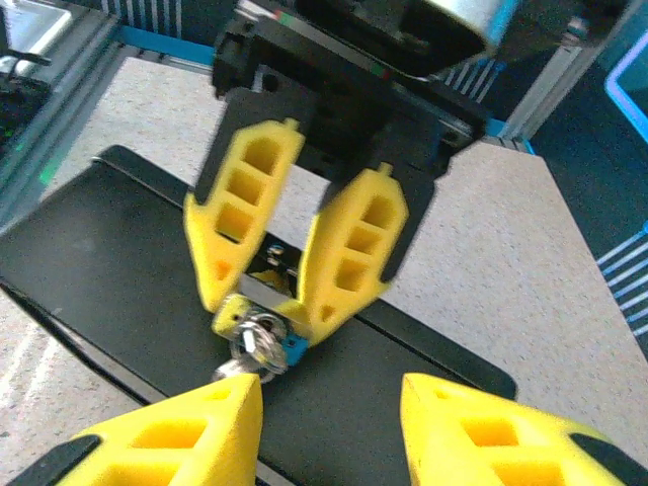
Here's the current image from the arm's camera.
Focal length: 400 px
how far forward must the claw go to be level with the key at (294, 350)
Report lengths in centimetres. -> 3.6 centimetres.
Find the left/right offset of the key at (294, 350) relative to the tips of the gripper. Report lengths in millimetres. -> Left by 12 millimetres.
